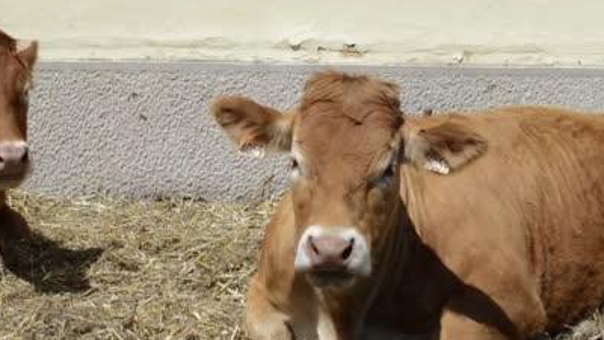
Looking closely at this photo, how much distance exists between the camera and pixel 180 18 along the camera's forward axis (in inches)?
294

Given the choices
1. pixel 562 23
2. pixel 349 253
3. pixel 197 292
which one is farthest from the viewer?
pixel 562 23

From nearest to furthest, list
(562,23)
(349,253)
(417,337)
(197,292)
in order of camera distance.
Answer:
(349,253)
(417,337)
(197,292)
(562,23)

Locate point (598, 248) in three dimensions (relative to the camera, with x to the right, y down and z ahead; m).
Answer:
(1.26, 0.33, 5.50)

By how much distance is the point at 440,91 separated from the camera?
23.9 feet

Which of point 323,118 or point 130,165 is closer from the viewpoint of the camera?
point 323,118

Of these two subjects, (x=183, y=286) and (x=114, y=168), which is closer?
(x=183, y=286)

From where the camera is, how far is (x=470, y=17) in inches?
290

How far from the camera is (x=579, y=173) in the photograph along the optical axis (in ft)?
18.5

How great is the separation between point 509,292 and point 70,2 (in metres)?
3.66

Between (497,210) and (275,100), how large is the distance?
2.39 metres

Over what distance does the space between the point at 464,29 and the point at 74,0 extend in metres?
2.26

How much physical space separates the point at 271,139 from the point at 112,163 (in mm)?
3016

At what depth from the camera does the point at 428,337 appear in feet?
15.9

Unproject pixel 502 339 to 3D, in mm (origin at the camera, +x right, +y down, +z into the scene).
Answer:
(734, 620, 4754)

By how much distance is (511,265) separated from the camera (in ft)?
16.2

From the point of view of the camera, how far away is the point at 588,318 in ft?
17.9

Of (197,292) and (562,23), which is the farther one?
(562,23)

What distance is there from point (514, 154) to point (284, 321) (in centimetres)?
130

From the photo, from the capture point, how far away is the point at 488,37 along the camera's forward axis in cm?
738

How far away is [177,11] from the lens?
7.45 meters

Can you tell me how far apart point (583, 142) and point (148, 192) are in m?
2.78

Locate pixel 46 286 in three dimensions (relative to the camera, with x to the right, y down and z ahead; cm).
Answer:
(-116, 53, 584)
